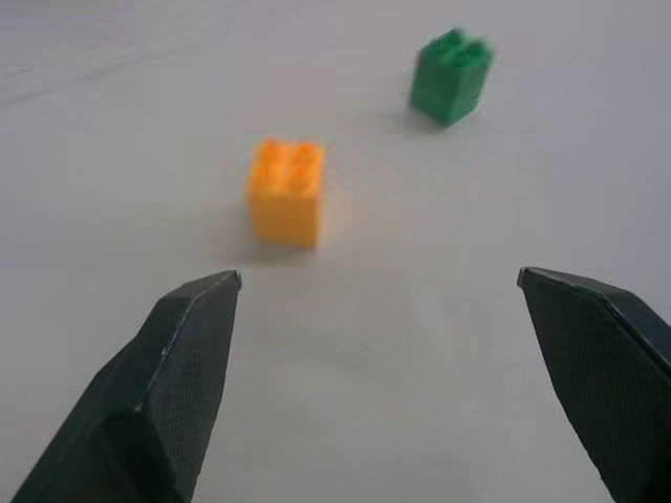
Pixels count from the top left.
The orange-yellow cube at (285, 191) sits 0.16 metres from the camera.
The segment joining the green cube at (451, 75) and the orange-yellow cube at (285, 191) has a length of 0.11 metres.
The depth of the green cube at (451, 75) is 0.21 metres.
Between point (577, 418) and point (282, 233), the more distant from the lens is point (282, 233).
Point (408, 82) appears at a camera distance of 0.25 metres.
